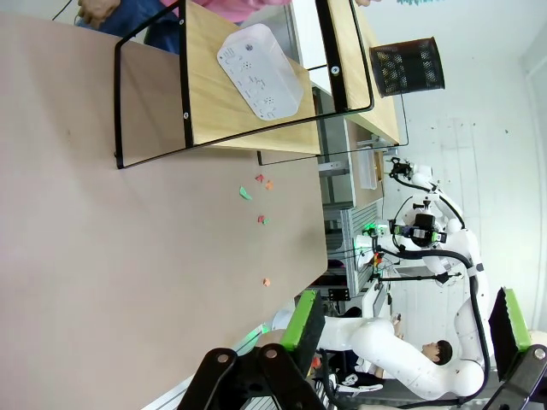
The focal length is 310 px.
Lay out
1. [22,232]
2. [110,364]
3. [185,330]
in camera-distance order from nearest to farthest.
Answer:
[22,232]
[110,364]
[185,330]

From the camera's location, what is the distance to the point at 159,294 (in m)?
0.53

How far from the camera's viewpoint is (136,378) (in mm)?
427

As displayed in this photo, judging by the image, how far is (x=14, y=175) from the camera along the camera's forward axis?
0.27 meters

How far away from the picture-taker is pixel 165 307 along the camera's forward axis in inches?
21.25

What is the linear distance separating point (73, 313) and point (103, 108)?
31.6 centimetres

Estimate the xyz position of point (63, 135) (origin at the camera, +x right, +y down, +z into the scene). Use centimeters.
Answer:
(-30.0, -11.9, 34.3)

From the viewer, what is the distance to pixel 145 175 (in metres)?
0.52

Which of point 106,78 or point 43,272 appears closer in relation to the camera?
point 43,272

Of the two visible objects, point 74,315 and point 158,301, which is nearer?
point 74,315

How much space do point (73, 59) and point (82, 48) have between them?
0.096ft

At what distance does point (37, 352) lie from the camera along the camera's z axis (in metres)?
0.27

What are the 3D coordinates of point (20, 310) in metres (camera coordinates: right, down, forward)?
(-0.303, 0.104, 0.257)

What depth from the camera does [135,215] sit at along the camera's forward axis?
49.0 centimetres

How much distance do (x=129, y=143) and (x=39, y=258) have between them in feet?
0.85

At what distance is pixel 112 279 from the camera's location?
0.42 meters

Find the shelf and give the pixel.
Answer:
(232, 112)

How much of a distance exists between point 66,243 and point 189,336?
34.4 cm
